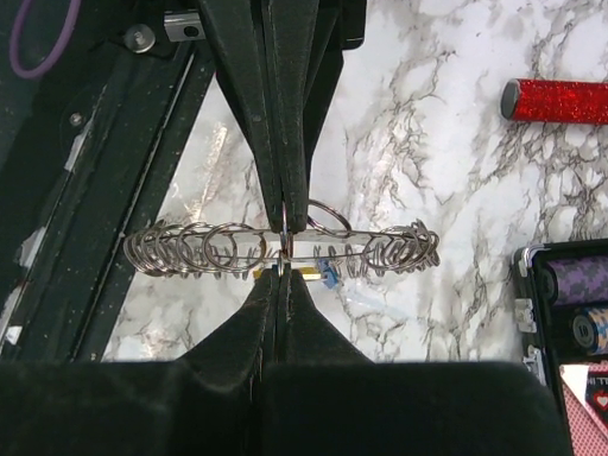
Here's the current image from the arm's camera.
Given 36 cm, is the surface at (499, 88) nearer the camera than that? no
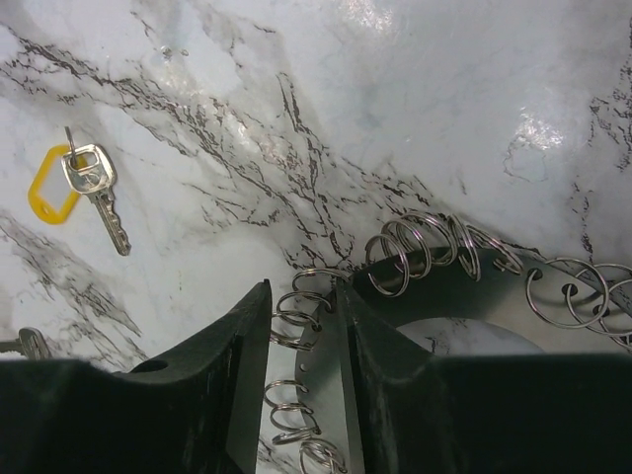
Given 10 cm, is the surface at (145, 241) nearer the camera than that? no
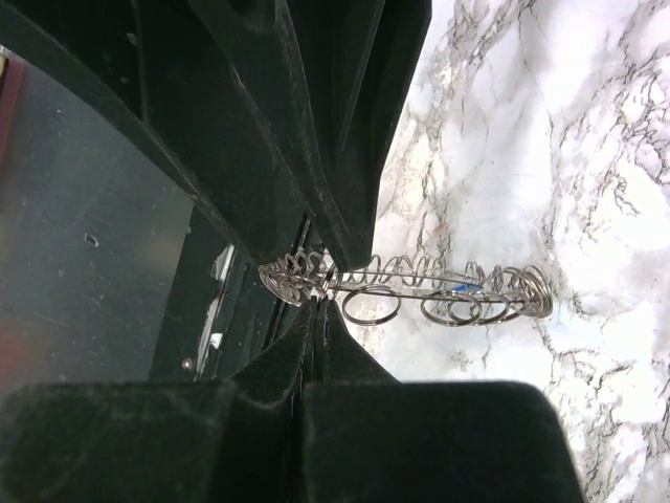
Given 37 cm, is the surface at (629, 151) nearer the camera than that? yes
